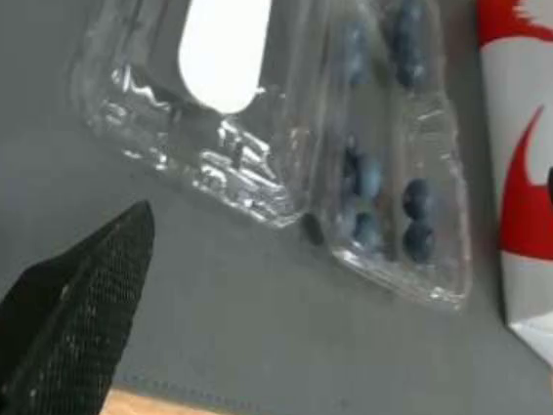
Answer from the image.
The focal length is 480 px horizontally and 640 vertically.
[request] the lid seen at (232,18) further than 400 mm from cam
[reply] no
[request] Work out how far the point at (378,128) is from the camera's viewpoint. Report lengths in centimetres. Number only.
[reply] 29.9
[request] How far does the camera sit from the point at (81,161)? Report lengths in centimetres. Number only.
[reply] 17.4
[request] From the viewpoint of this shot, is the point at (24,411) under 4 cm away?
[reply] no
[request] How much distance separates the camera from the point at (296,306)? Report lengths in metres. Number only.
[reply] 0.222
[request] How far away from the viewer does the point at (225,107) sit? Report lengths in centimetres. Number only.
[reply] 19.6
